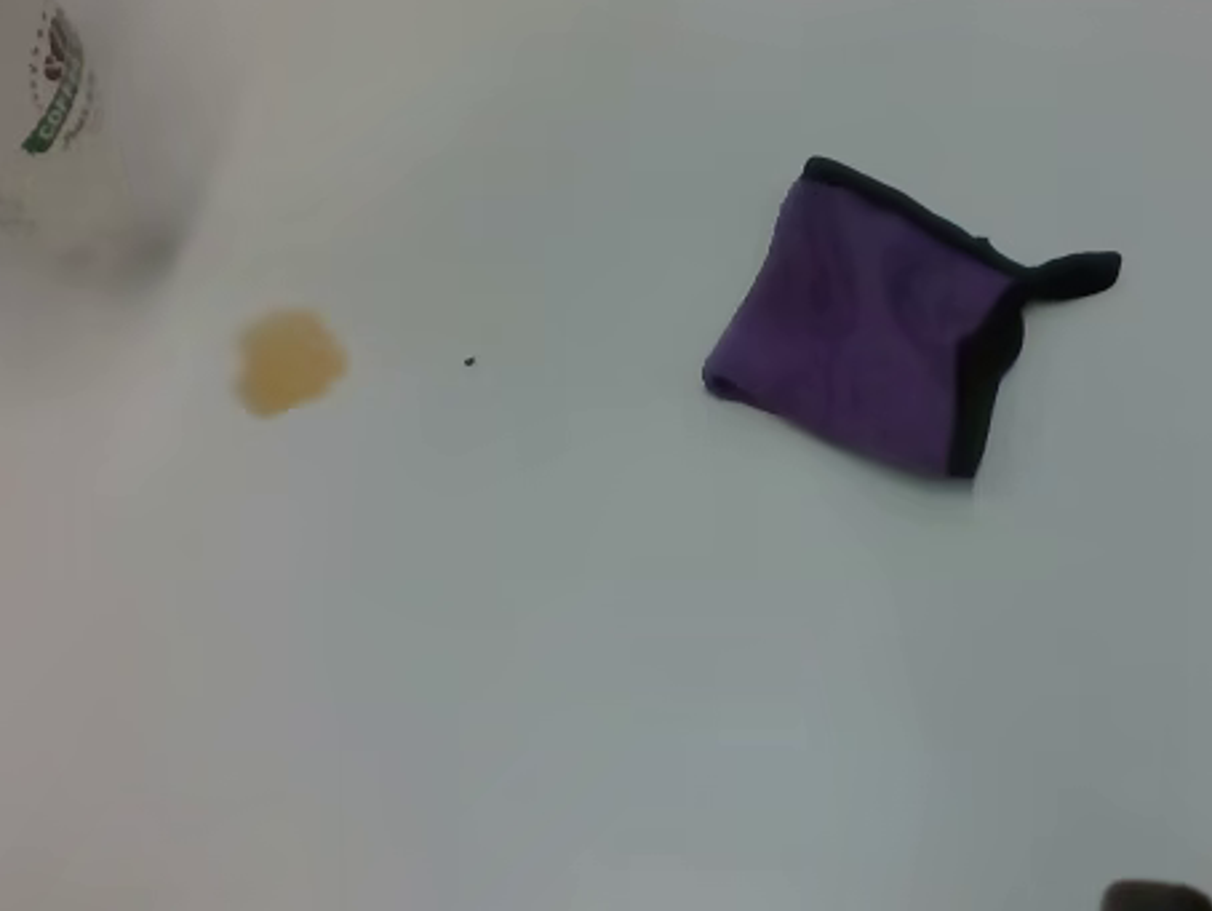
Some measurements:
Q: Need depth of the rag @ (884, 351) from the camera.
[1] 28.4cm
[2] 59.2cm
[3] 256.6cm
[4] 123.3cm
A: 2
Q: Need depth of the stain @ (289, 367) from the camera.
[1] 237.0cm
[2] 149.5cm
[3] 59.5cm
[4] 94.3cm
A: 3
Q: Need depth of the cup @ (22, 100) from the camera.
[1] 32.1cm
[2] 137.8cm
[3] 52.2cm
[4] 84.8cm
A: 3
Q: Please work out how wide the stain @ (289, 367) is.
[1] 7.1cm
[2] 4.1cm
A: 2
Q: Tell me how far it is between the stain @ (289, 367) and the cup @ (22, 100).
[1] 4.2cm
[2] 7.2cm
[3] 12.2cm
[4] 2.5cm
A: 3
